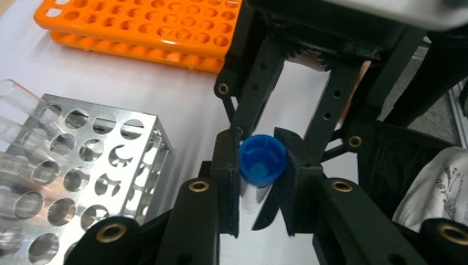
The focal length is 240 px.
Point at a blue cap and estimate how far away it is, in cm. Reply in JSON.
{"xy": [262, 150], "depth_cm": 9.3}
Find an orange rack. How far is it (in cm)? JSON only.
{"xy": [174, 32], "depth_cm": 27.8}
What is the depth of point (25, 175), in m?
0.17
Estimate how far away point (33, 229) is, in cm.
15.8
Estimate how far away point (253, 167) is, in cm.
9.3
